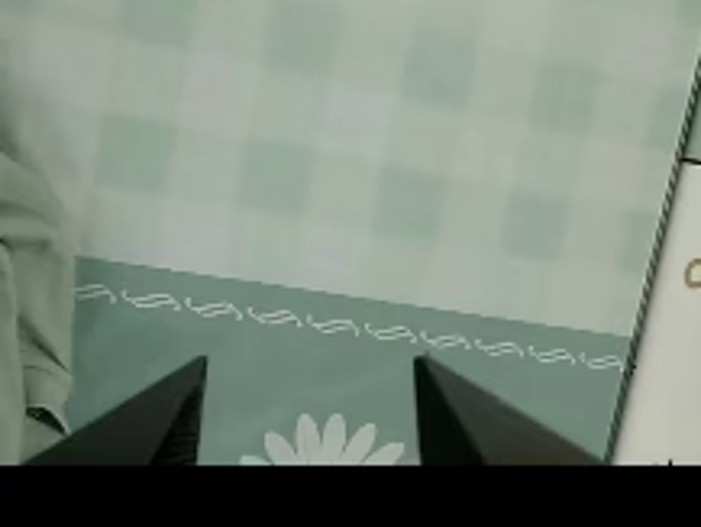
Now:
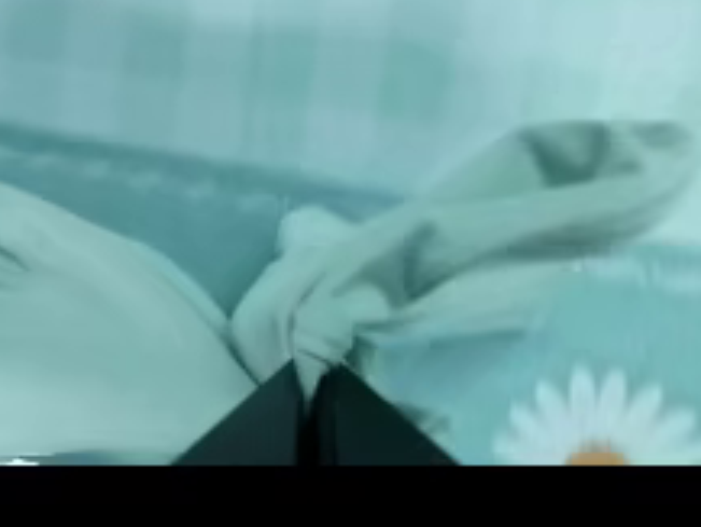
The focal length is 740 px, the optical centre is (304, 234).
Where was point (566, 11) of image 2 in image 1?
[283, 81]
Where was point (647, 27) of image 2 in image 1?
[353, 101]
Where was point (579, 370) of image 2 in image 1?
[307, 417]
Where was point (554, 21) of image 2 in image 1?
[272, 90]
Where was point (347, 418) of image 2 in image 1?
on the gripper
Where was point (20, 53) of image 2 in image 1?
out of view
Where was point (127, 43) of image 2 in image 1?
out of view
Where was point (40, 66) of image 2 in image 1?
out of view
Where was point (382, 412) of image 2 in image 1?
on the gripper
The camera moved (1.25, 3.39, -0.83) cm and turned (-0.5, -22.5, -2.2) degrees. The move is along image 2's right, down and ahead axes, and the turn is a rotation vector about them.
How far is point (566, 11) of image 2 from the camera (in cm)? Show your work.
Same point in image 1: (283, 81)
Lens distortion: small
Without the rotation = (283, 81) rotated by (0.5, 22.5, 2.2) degrees = (593, 68)
Parallax in y = 68 - 11 = 57 px
Pixels from centre = 68 - 234 = -166 px
Depth = (focal length * move down - pixels from centre * move ahead) / parallax = (740 * 3.39 - (-166) * (-0.83)) / 57 = (2508.6 - 137.78) / 57 = 2370.82 / 57 = 41.6 cm
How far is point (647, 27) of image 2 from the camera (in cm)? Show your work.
Same point in image 1: (353, 101)
Lens distortion: small
Without the rotation = (353, 101) rotated by (0.5, 22.5, 2.2) degrees = (676, 87)
Parallax in y = 87 - 27 = 60 px
Pixels from centre = 87 - 234 = -147 px
Depth = (focal length * move down - pixels from centre * move ahead) / parallax = (740 * 3.39 - (-147) * (-0.83)) / 60 = (2508.6 - 122.01) / 60 = 2386.59 / 60 = 39.8 cm
